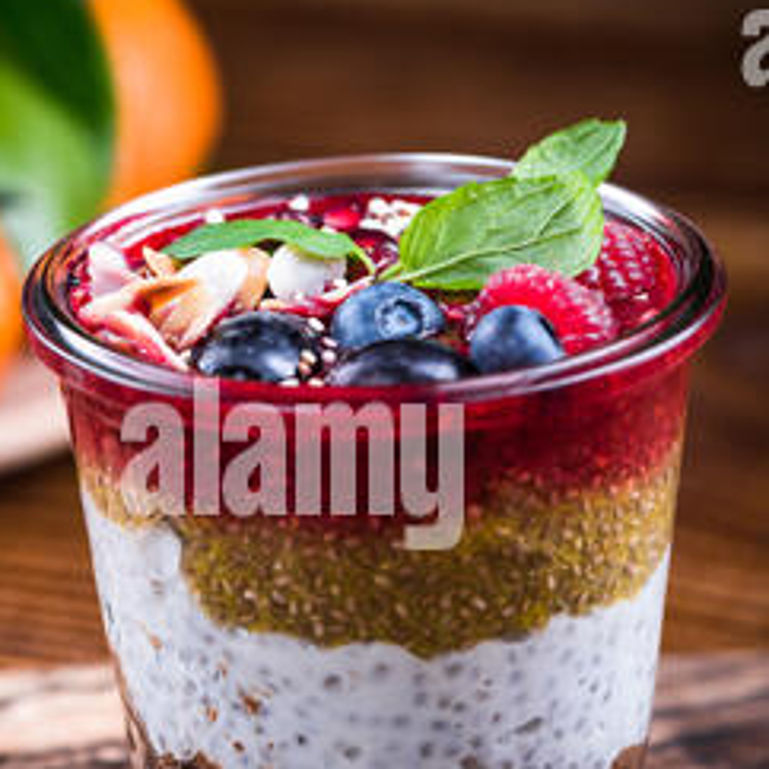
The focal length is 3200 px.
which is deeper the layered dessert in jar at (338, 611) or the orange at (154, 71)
The orange is farther.
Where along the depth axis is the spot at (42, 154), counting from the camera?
Looks like 62.6 centimetres.
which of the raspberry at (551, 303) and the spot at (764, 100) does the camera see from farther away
That's the spot at (764, 100).
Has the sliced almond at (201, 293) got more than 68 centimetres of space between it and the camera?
No
